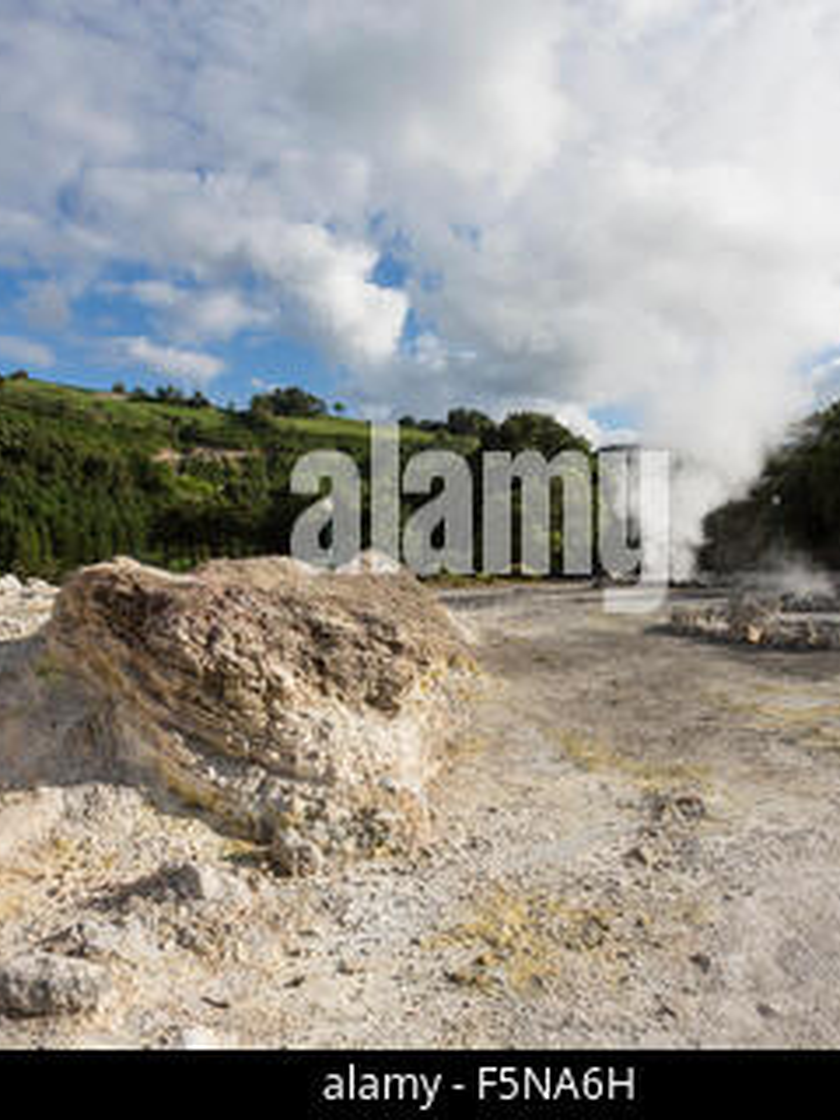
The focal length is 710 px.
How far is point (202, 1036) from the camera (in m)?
3.318
